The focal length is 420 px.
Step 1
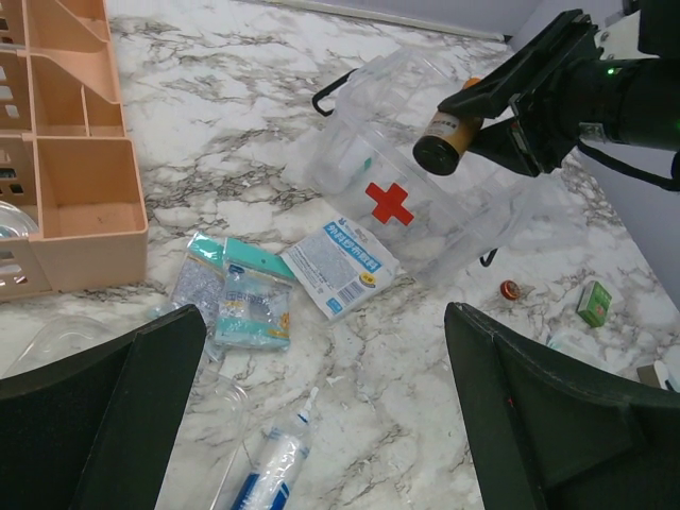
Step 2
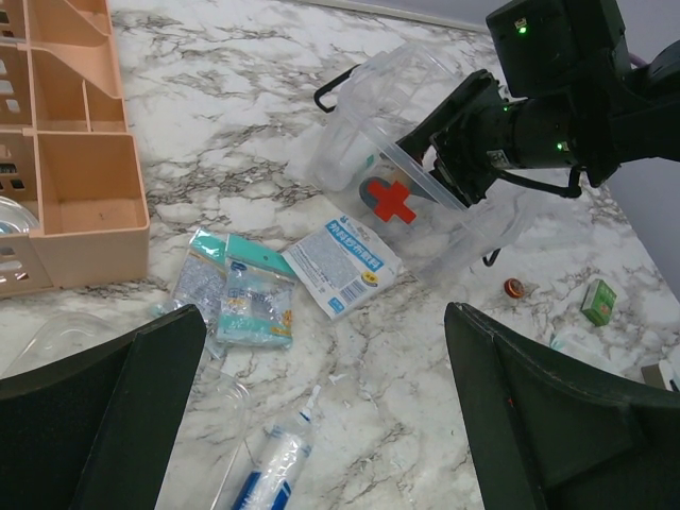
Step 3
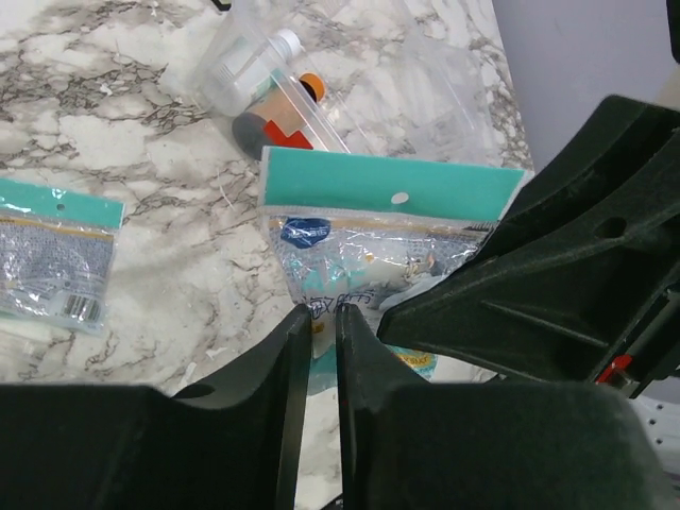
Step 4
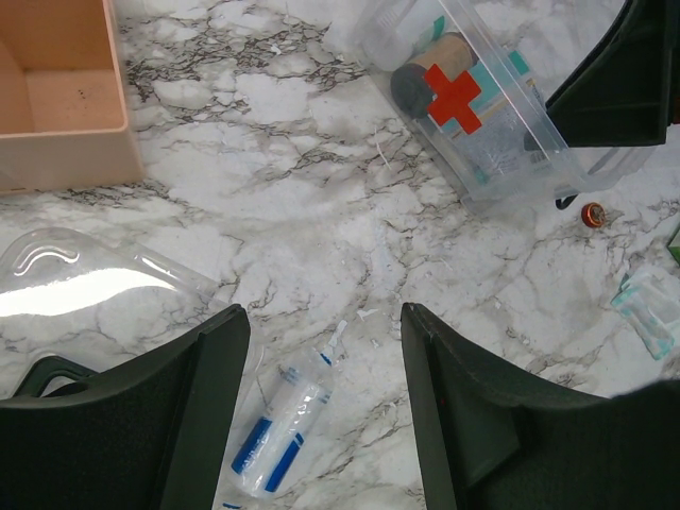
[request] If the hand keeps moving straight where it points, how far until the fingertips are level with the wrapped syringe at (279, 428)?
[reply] Roughly 1.0 cm
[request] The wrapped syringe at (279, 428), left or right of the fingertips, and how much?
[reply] 3.5 cm left
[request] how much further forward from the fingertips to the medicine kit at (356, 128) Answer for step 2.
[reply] Roughly 25.7 cm
